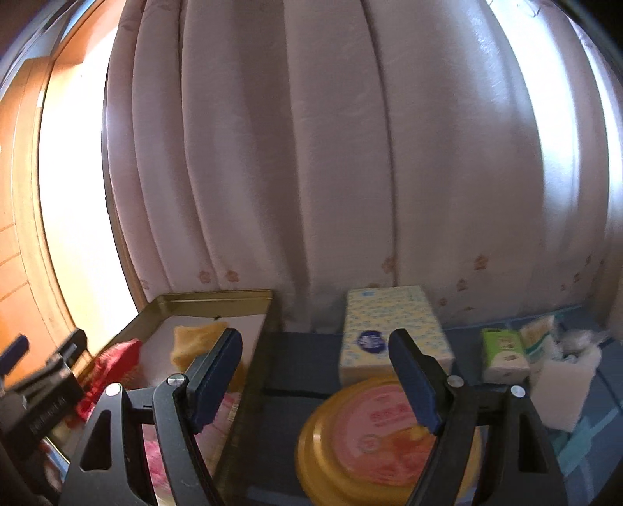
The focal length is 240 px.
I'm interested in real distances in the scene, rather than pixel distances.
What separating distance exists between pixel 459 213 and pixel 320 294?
0.598ft

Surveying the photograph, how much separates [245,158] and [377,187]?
0.13 m

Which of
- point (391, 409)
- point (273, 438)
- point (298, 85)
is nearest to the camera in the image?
point (391, 409)

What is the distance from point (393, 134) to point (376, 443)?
247 millimetres

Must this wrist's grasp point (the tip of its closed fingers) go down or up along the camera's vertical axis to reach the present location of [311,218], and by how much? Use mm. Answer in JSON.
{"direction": "up", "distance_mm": 85}

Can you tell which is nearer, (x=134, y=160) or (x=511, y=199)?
(x=511, y=199)

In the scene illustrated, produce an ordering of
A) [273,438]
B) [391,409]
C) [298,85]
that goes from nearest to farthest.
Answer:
[391,409] → [273,438] → [298,85]

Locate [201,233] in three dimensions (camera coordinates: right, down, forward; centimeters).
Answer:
(-13.4, -4.1, 26.1)

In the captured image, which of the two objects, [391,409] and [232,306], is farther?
[232,306]

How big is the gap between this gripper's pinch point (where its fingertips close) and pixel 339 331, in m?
0.18

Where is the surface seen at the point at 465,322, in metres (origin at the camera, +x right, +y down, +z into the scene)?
(0.198, 0.072, 0.263)

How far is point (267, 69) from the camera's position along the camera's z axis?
0.571ft

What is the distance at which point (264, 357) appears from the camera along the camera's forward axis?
0.21 meters

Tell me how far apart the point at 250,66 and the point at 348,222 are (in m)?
0.20

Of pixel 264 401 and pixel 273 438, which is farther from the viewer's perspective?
pixel 264 401

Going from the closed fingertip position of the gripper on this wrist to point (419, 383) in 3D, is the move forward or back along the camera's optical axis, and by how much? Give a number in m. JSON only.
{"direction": "back", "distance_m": 0.055}

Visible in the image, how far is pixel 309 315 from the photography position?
0.30 meters

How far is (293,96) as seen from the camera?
7.16 inches

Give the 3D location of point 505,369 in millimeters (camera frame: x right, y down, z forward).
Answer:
(175, 94, 152)

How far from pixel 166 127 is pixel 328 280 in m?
0.27

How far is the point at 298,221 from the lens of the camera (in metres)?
0.25

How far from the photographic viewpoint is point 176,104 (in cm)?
19.8

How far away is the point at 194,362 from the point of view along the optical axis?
0.269 ft

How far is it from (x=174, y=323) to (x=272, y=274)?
6.84 inches

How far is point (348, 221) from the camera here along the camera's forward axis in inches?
9.33

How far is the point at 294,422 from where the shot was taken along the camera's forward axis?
0.17 metres

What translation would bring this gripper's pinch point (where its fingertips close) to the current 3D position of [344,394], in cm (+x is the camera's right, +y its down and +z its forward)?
(1.8, 4.5, 0.9)
